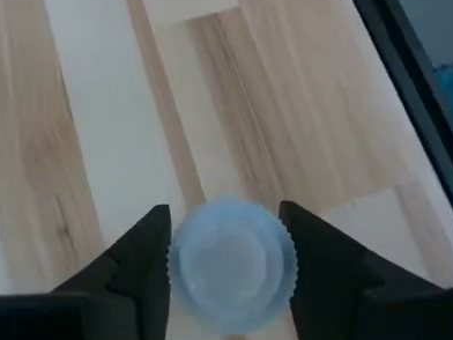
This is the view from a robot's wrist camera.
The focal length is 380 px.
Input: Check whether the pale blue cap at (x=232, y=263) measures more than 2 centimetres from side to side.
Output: yes
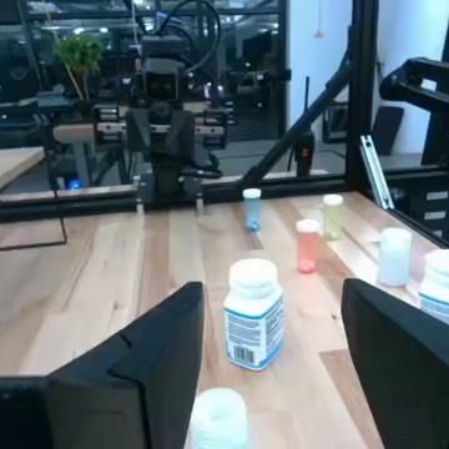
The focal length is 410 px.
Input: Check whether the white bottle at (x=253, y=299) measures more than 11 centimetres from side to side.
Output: no
